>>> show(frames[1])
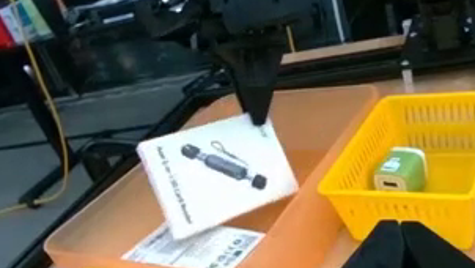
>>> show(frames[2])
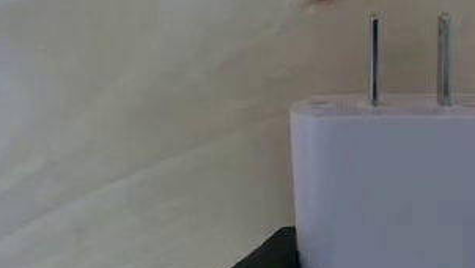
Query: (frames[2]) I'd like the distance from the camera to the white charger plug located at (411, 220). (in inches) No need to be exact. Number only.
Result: 3
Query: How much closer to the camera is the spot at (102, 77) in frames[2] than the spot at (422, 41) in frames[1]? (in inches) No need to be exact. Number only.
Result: 21
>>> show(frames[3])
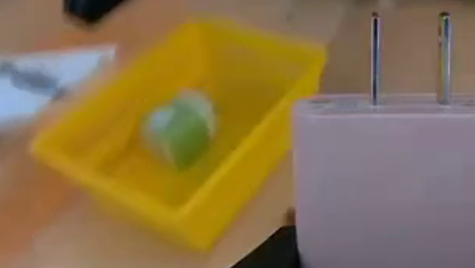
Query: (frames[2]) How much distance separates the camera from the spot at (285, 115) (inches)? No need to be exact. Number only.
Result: 4
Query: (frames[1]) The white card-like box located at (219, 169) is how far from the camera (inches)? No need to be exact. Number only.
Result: 17
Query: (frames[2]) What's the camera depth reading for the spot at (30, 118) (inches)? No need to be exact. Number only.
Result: 5
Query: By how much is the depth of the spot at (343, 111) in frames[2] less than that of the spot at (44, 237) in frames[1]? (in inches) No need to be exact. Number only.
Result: 18
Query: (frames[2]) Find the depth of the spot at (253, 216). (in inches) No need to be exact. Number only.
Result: 4
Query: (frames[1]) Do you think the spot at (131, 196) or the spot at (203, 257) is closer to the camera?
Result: spot at (203, 257)
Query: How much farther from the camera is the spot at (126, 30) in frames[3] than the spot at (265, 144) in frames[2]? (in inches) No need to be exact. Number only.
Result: 14
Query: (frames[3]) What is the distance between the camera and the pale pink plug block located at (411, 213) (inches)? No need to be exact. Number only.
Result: 3
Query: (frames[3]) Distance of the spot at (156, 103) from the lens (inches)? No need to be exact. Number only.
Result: 14
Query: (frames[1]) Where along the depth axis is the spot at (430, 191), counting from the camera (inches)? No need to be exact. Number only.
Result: 16
